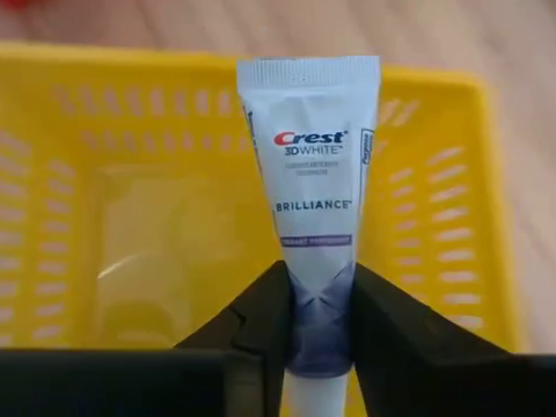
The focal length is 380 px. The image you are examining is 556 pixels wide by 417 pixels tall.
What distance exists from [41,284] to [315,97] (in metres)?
0.103

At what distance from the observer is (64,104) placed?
0.117 metres

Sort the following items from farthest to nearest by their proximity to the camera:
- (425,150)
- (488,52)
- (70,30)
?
1. (488,52)
2. (70,30)
3. (425,150)

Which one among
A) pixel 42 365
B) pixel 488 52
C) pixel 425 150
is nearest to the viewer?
pixel 42 365

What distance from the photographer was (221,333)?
0.064 metres

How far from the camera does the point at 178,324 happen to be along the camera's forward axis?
140 millimetres

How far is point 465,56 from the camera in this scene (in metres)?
0.187

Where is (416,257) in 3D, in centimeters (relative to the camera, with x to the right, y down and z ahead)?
(5.2, 1.8, 13.8)

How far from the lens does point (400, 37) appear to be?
18.4cm

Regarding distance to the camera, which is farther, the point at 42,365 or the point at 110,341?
the point at 110,341

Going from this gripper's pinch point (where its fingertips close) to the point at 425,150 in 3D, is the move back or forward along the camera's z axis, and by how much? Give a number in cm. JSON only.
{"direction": "forward", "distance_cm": 2.6}

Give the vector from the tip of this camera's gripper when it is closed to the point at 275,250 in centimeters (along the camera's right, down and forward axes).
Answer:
(-1.4, -0.2, 4.2)

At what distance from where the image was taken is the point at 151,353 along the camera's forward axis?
36 millimetres

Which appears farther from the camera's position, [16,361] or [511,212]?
[511,212]

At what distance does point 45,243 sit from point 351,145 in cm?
10.3

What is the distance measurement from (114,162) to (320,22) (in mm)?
115

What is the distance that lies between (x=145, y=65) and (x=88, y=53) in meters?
0.015

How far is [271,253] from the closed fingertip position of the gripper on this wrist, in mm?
44

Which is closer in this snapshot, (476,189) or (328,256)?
(328,256)

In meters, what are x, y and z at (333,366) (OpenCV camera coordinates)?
(0.013, 0.038, 0.089)

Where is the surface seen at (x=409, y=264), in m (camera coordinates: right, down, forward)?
(0.050, 0.021, 0.141)

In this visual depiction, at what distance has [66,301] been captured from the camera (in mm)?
130

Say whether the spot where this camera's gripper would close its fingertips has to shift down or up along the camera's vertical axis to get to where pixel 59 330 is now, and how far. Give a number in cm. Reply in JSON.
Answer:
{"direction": "down", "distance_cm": 2.2}

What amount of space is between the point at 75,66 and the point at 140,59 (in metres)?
0.018

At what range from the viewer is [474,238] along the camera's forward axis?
4.52 inches

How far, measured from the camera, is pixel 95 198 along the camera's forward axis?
14.5cm
